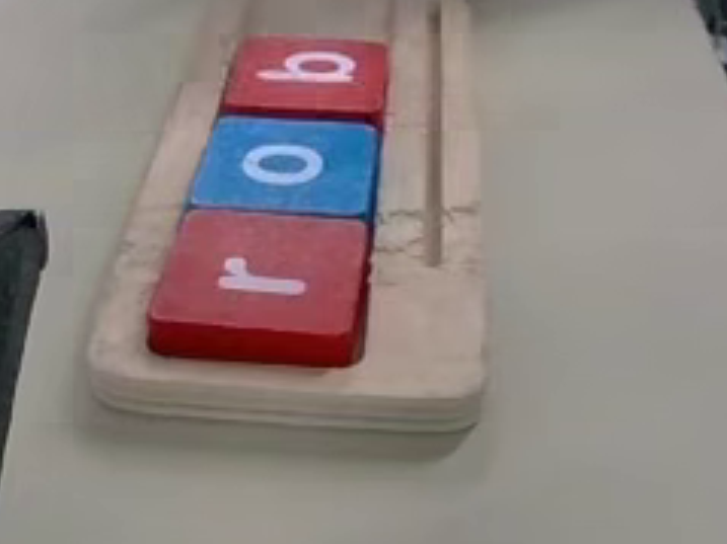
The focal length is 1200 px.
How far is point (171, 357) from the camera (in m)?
0.181
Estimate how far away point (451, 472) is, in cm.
18.0
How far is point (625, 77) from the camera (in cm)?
28.7
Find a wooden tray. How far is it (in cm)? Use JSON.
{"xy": [421, 375], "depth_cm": 17.9}
